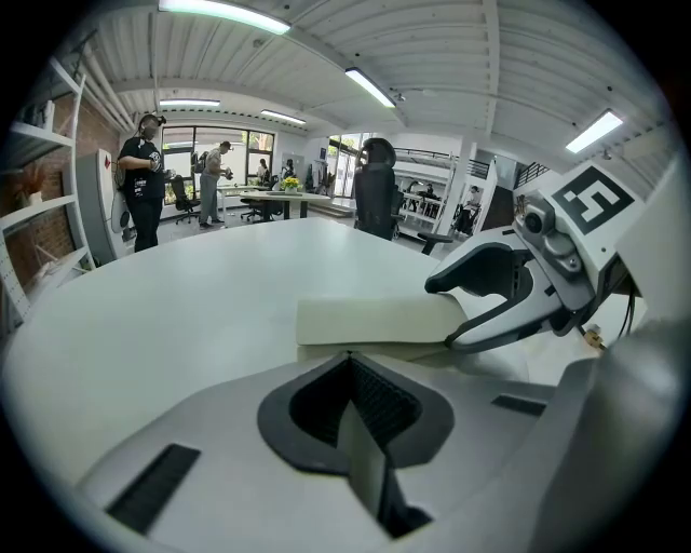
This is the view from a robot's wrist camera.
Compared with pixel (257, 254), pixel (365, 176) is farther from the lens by 567 mm.
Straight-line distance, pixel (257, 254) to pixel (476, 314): 363 mm.
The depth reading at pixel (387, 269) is 280 mm.
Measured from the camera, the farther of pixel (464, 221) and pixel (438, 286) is pixel (464, 221).
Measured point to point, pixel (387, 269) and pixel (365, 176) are 772 mm apart.
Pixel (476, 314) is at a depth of 195 mm.
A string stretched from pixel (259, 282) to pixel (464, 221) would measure 6448 mm.
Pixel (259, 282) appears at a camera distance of 197 mm.
